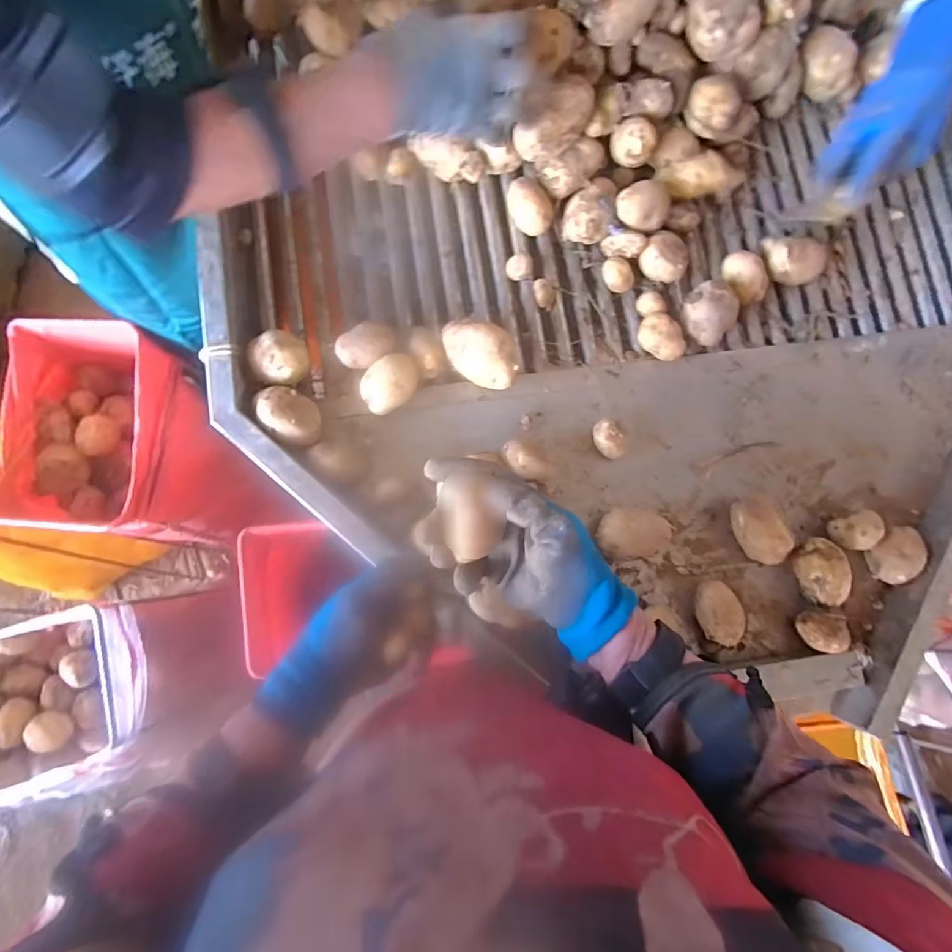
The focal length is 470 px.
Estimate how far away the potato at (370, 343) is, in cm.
52.7
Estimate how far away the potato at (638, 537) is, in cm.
51.8
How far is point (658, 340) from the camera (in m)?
0.54
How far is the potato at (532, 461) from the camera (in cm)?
51.8
